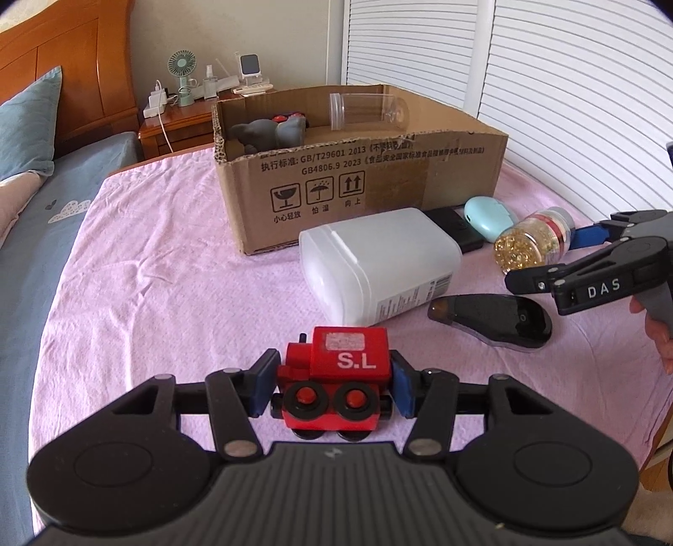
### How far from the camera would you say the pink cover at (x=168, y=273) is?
That's 21.0 centimetres.

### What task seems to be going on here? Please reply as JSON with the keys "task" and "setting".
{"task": "picking up and handling small objects with hand-held grippers, possibly to sort them into or out of a box", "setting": "bedroom"}

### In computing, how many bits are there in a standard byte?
Eight

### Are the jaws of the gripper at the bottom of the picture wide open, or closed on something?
Closed on something

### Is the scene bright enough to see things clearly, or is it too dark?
Bright and clear

